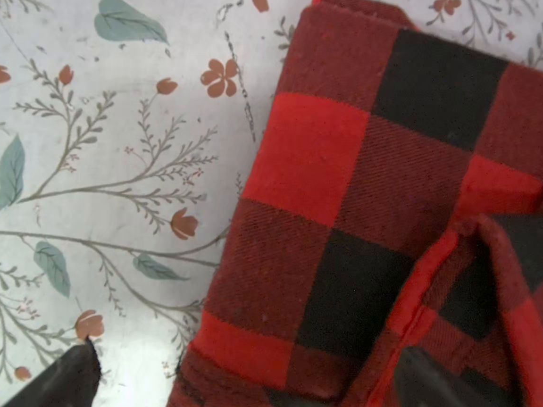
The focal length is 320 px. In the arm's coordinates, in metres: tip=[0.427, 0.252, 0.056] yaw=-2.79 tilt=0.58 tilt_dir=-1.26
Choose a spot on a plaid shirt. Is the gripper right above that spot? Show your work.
Plaid shirt: at (450, 174)
Where the gripper would land: (247, 344)
Gap right in the image ≈ 0.076 m
Gap up in the image ≈ 0.057 m
Image right, in the arm's axes = (cos(yaw), sin(yaw)) = (cos(-2.79), sin(-2.79)) = (-0.939, -0.344)
Image up, in the arm's axes = (-sin(yaw), cos(yaw)) = (0.344, -0.939)
Move = gap right * image right + gap up * image up = 0.076 * (-0.939, -0.344) + 0.057 * (0.344, -0.939) = (-0.052, -0.080) m
Target = tip + move = (0.427, 0.252) + (-0.052, -0.080) = (0.375, 0.172) m
Length of the move = sqrt((-0.052)^2 + (-0.080)^2) = 0.095 m
Lined up (within 0.02 m)? 0.095 >= 0.02, so no
